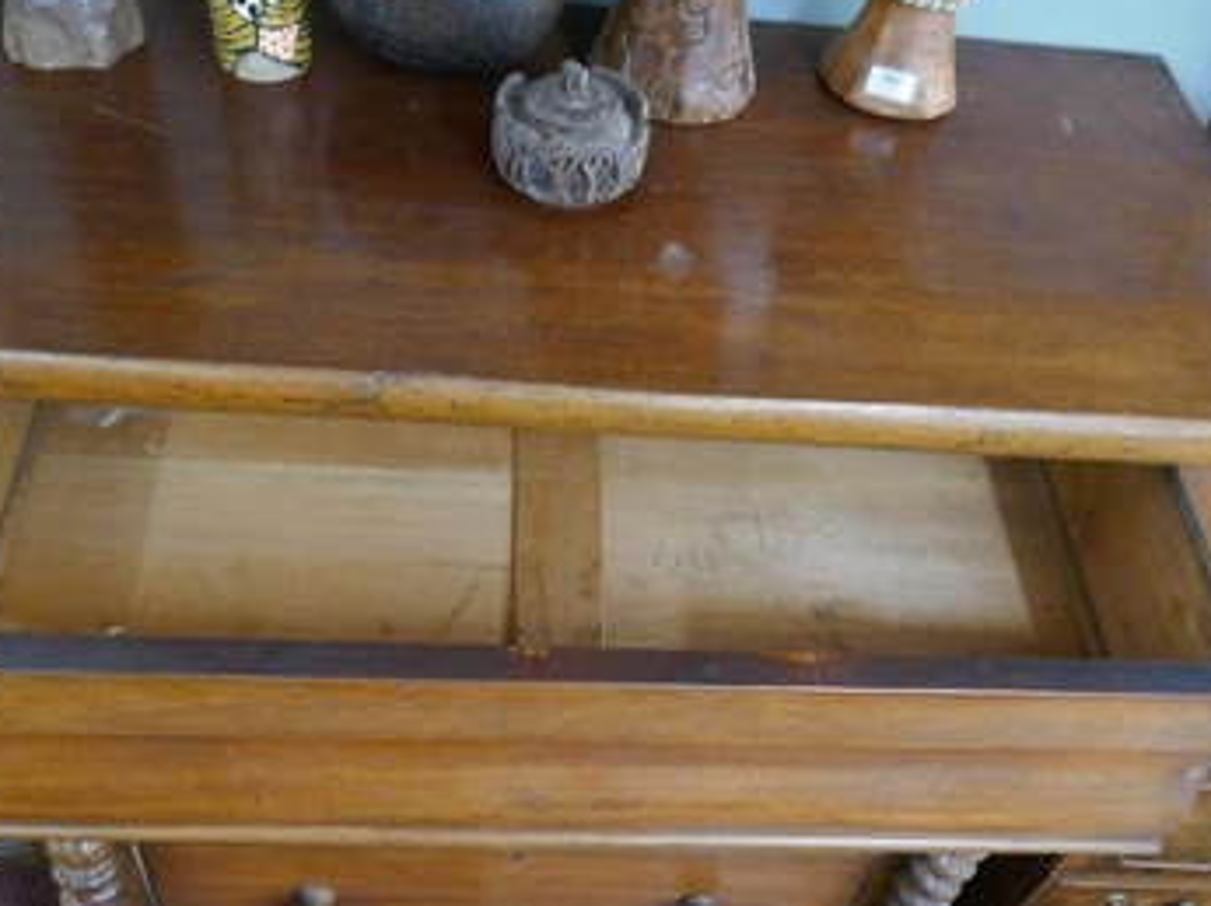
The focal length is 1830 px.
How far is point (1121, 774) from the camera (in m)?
1.479
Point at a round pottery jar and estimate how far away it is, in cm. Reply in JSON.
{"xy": [446, 8], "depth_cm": 156.2}
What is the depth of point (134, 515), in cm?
162.9
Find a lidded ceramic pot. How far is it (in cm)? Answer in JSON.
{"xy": [572, 134], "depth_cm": 149.8}
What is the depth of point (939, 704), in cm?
140.0
